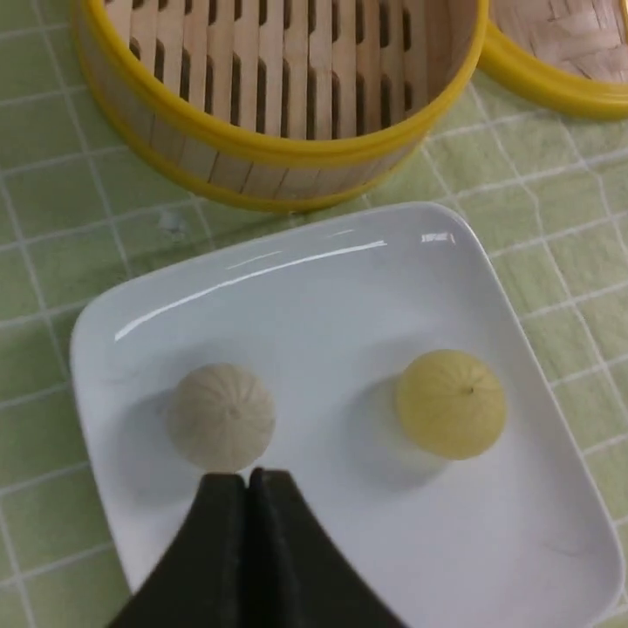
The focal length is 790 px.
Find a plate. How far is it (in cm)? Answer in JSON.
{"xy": [310, 269], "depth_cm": 42.8}
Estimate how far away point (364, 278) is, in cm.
43.4
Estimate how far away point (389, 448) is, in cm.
41.1
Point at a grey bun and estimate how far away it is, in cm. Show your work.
Position in the image: (221, 417)
Opposite edges: (181, 378), (259, 456)
Span in the image = √((259 - 181)² + (456 - 378)²) = 110 px
Real span ≈ 5.2 cm
Distance from the camera = focal length × real span / span in the image = 790 × 5.2 / 110 = 37.3 cm
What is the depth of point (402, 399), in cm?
40.4
